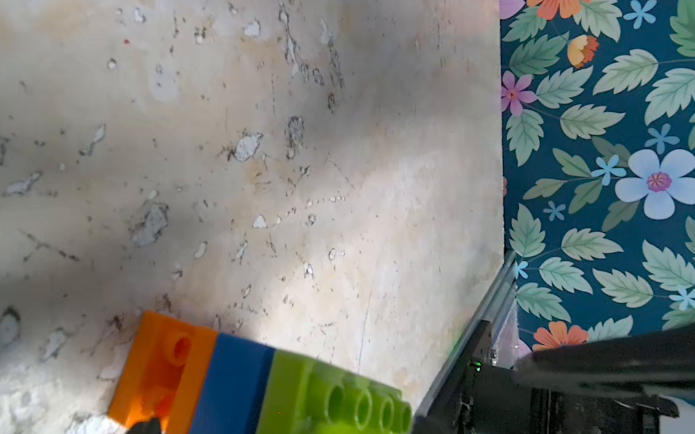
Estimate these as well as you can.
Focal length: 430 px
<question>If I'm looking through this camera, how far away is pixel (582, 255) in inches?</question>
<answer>27.7 in</answer>
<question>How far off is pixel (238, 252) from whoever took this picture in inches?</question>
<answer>6.9 in</answer>
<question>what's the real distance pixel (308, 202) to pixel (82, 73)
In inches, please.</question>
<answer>4.8 in</answer>
